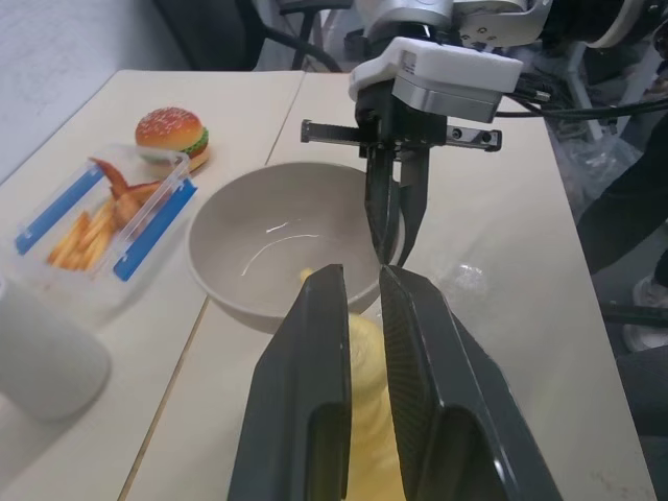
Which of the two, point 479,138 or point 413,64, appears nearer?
point 413,64

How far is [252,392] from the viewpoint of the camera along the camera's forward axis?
63mm

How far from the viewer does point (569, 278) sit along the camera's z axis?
385mm

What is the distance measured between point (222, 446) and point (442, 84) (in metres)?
0.282

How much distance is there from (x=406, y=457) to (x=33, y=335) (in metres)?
0.306

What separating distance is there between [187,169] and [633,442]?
47.0 cm

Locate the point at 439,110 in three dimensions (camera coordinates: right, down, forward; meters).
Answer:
(0.045, -0.060, 0.174)

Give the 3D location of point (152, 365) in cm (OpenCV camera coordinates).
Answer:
(-15.3, 9.7, 34.7)

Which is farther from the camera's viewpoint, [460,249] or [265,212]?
[460,249]

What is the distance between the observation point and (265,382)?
64mm

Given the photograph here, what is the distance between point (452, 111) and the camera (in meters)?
0.175

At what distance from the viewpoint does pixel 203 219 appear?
24.5cm

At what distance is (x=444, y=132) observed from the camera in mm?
218

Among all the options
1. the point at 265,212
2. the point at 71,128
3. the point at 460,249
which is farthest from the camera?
the point at 71,128

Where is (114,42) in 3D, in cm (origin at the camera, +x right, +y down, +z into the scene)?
(-41.4, -39.9, 77.1)

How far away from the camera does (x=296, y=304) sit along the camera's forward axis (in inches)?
2.97

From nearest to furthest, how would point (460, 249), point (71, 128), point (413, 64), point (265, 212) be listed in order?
point (413, 64) < point (265, 212) < point (460, 249) < point (71, 128)

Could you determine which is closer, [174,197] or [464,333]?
[464,333]

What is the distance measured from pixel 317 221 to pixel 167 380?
0.188 meters

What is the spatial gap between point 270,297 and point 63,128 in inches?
24.61

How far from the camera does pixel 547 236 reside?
421 millimetres

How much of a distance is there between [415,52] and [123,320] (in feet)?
1.123

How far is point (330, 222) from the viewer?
27.7 centimetres
